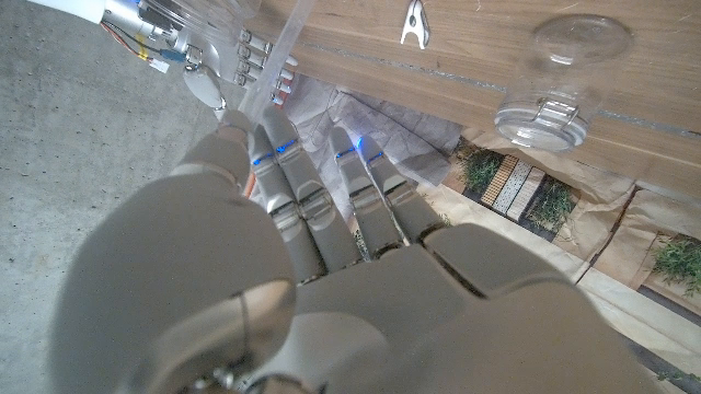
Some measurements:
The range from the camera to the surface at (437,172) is 64.7 centimetres.
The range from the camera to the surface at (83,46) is 58.3 centimetres.
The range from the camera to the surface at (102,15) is 27.7 centimetres.
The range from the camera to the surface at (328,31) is 43.9 centimetres.
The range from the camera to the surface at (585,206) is 52.3 centimetres.
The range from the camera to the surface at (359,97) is 77.0 centimetres.
